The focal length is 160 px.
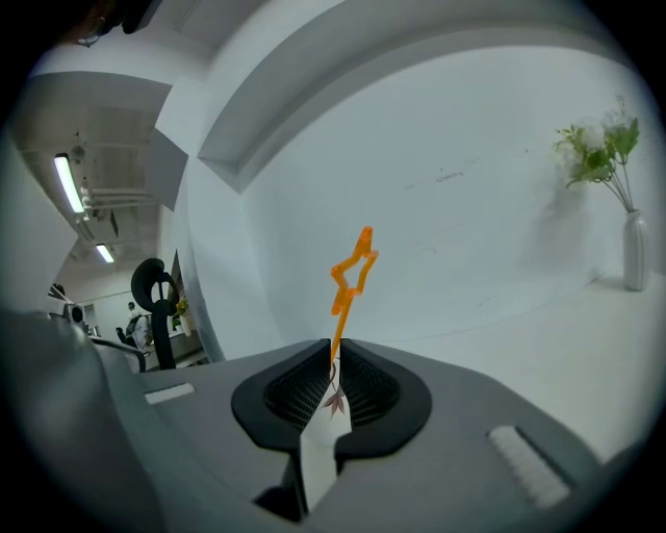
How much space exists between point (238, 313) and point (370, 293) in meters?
0.386

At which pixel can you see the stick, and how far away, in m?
(353, 276), 0.334 m

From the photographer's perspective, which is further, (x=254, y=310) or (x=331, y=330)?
(x=254, y=310)

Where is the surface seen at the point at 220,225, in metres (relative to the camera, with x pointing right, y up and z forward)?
(-0.372, 0.123, 0.437)

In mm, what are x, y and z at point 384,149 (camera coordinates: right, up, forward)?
(98, 224, 262)

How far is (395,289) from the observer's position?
29.1 cm

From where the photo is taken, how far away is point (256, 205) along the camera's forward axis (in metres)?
0.475

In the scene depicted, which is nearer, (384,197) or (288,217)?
(384,197)

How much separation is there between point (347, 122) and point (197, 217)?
1.611ft

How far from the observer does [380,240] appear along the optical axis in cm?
29.4

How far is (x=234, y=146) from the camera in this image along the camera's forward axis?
0.437m

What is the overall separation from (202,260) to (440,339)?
2.011 feet

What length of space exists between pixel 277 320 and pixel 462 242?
0.539 m

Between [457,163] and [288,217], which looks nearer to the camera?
[457,163]

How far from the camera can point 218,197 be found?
17.66 inches

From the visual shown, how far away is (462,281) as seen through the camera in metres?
0.228

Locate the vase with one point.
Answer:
[631, 249]

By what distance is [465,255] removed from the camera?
0.725ft

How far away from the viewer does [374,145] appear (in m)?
0.270
